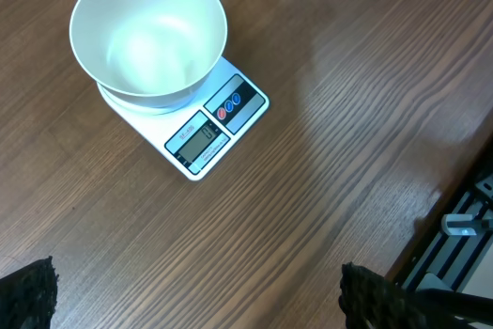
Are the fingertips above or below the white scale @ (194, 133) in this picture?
Below.
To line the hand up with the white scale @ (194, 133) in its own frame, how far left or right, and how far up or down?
1.2 cm to the left, 5.4 cm down.
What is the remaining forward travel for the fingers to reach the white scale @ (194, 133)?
29.3 cm.
